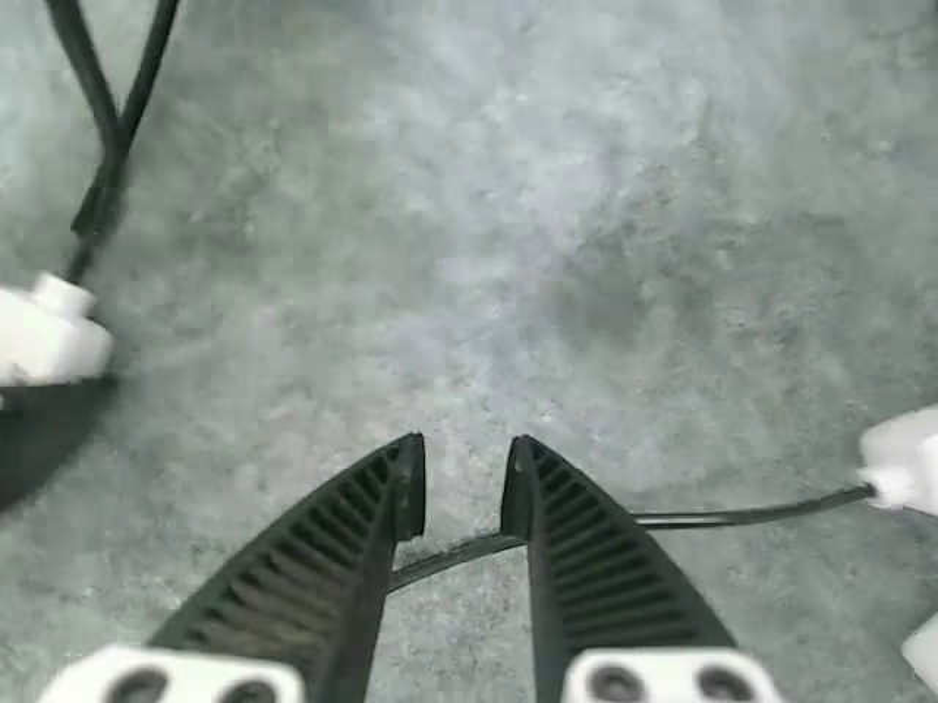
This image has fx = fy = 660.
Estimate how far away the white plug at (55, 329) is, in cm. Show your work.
Real span ≈ 2.8 cm
Edges: (53, 275), (57, 382)
Span in the image = √((57 - 53)² + (382 - 275)²) = 107 px
Distance from the camera = focal length × real span / span in the image = 660 × 2.8 / 107 = 17.3 cm
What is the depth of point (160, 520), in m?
0.189
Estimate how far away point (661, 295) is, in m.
0.178
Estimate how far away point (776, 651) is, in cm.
19.0
